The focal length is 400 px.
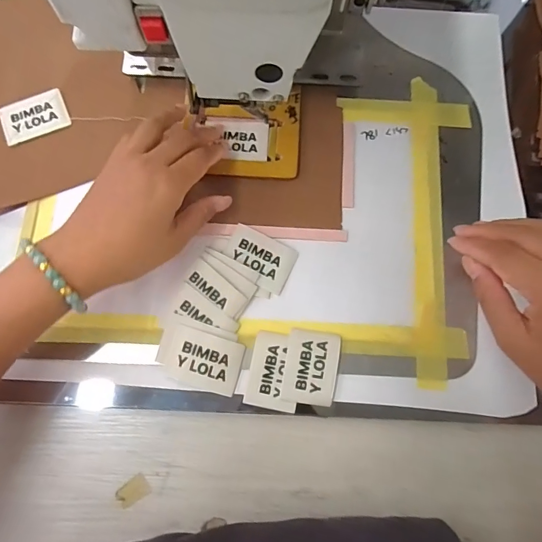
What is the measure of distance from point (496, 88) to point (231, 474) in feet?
1.38

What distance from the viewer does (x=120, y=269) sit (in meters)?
0.28

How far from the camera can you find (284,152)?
35.8 cm

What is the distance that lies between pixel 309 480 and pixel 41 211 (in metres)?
0.32

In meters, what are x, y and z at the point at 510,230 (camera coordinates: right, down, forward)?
(0.165, -0.028, 0.276)

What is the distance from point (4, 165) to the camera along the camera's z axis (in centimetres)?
35.0

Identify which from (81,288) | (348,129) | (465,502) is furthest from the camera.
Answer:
(348,129)

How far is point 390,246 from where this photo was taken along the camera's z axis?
0.34m

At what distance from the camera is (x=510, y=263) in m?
0.26

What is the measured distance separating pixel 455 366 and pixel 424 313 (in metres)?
0.05

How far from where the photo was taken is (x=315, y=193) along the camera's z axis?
353 millimetres

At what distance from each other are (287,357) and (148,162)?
0.18 metres

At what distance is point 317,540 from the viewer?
235 millimetres

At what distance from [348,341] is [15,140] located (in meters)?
0.34

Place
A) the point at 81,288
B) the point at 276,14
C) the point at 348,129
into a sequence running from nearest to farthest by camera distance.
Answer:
the point at 276,14 < the point at 81,288 < the point at 348,129

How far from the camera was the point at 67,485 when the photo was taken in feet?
1.03

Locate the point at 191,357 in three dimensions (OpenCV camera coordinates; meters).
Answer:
(-0.062, 0.067, 0.310)

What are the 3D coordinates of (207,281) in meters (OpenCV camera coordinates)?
(-0.051, 0.008, 0.322)

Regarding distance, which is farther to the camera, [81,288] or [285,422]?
[285,422]

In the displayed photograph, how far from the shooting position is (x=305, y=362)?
313 millimetres

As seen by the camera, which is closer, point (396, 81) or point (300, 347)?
point (300, 347)

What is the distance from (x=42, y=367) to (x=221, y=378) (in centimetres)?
13.8

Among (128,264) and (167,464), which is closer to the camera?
(128,264)
